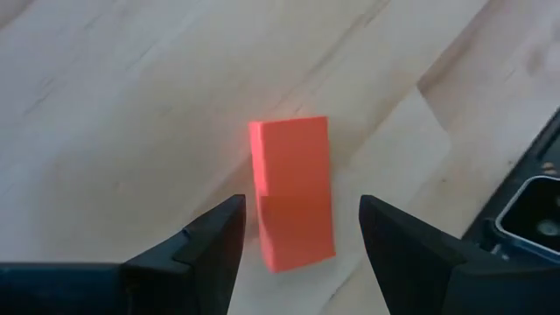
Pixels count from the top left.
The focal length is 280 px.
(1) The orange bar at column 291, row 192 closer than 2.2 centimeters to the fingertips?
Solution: Yes
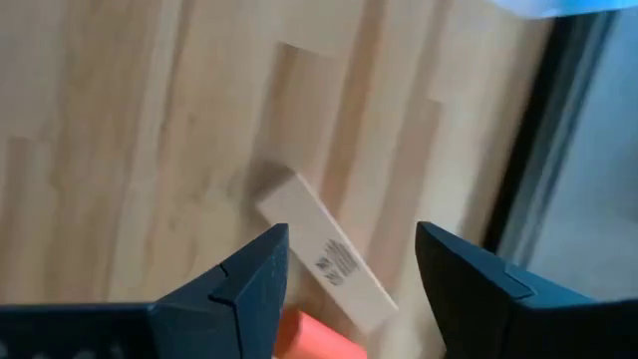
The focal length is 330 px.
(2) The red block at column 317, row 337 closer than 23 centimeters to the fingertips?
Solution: Yes
